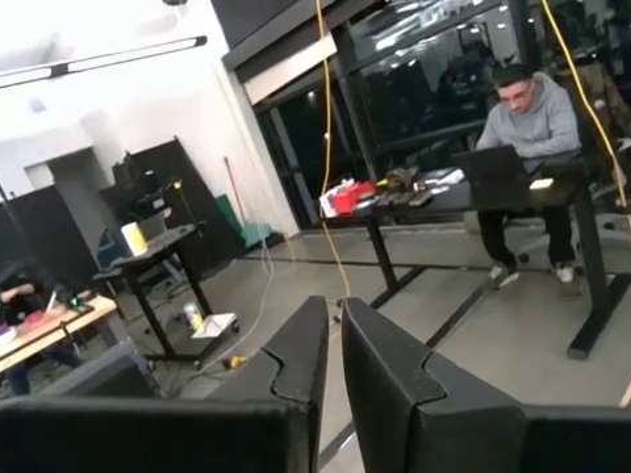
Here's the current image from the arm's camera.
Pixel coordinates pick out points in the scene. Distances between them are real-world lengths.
The vector from pixel (x=565, y=308) to pixel (x=238, y=149) has a length of 3.54 m.
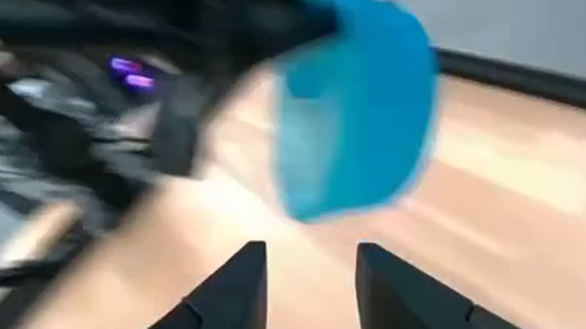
The vector from pixel (x=401, y=165) to pixel (x=220, y=54) has a length of 0.10 m.
